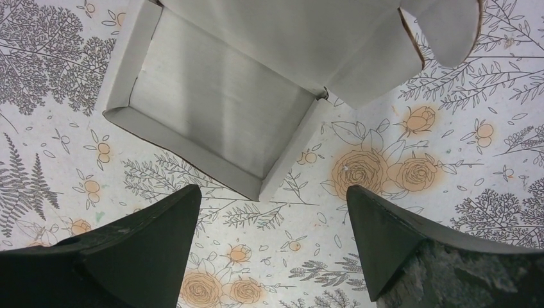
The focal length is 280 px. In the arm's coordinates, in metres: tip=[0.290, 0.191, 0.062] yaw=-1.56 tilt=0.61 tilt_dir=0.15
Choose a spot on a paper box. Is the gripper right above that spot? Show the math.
Paper box: at (223, 67)
Where the gripper would land: (278, 170)
Error right in the picture ≈ -0.040 m
Error up in the picture ≈ 0.066 m
Picture right, in the arm's axes = (cos(yaw), sin(yaw)) = (cos(-1.56), sin(-1.56)) = (0.011, -1.000)
Picture up, in the arm's axes = (-sin(yaw), cos(yaw)) = (1.000, 0.011)
Move = error right × picture right + error up × picture up = -0.040 × (0.011, -1.000) + 0.066 × (1.000, 0.011) = (0.066, 0.041) m
Goal = tip + move = (0.290, 0.191) + (0.066, 0.041) = (0.356, 0.232) m
Distance to move = √(0.066² + 0.041²) = 0.078 m
Lined up (within 0.02 m)? 0.078 ≥ 0.02, so no
